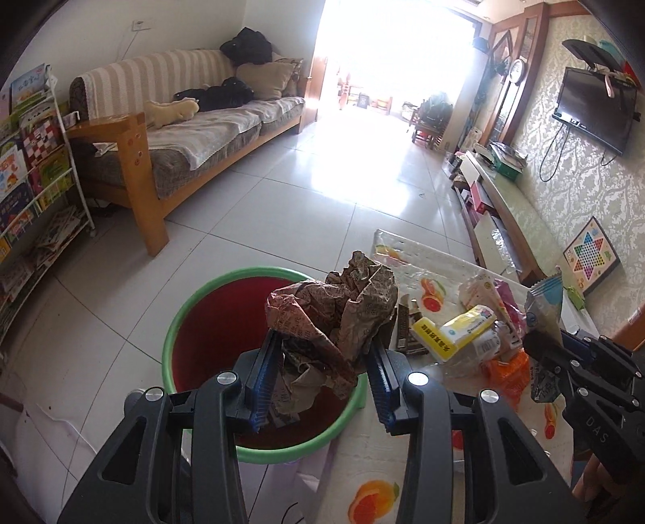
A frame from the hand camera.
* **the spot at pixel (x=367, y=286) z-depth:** 0.10 m.
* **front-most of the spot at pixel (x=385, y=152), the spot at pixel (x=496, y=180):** The spot at pixel (x=496, y=180).
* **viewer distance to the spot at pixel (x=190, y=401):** 0.07 m.
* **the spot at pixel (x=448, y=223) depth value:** 1.50 m.
